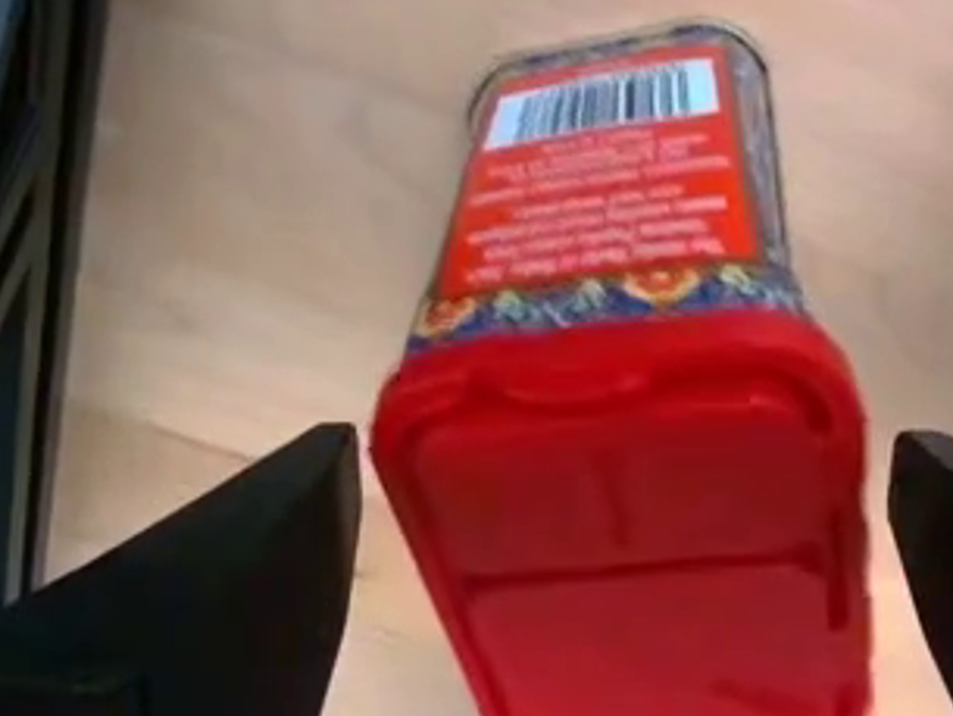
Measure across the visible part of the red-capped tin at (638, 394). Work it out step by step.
Physical span ≈ 4.2 cm
Endpoints: (373, 411), (853, 381)
Apparent span = sqrt((853 - 373)^2 + (411 - 381)^2) = 481 px
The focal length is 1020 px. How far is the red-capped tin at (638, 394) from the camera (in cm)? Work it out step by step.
Depth = focal length * physical span / apparent span = 1020 * 4.2 / 481 = 8.9 cm
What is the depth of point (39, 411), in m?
0.207
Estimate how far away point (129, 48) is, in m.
0.167
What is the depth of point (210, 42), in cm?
16.5
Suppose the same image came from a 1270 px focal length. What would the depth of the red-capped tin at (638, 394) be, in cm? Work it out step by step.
Depth = focal length * physical span / apparent span = 1270 * 4.2 / 481 = 11.1 cm
